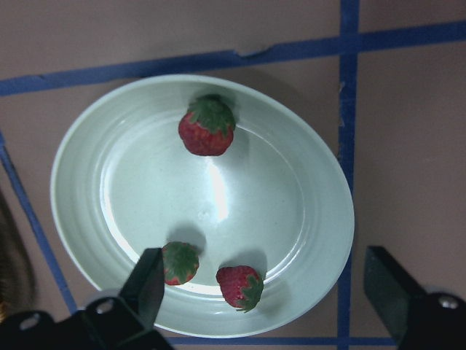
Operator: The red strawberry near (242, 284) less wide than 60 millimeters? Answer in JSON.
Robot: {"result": true}
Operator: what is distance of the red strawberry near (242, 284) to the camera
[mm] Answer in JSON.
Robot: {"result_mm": 244}
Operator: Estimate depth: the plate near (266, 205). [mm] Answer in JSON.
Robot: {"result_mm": 231}
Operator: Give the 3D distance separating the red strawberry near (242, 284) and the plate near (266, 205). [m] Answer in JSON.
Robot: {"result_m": 0.061}
